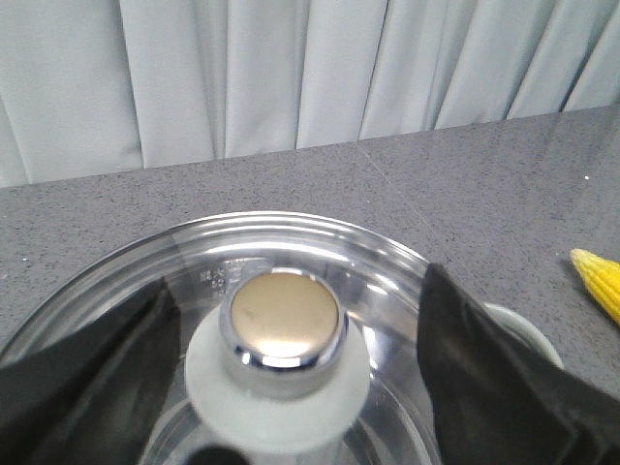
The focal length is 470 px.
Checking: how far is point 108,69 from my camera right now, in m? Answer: It's about 0.460 m away.
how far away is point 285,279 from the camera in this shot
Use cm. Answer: Around 17.5 cm.
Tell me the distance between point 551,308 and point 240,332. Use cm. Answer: Around 38.5 cm.
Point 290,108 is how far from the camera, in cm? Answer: Around 58.8 cm.
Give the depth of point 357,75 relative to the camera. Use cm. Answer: About 58.2 cm.
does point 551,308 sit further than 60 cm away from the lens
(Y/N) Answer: N
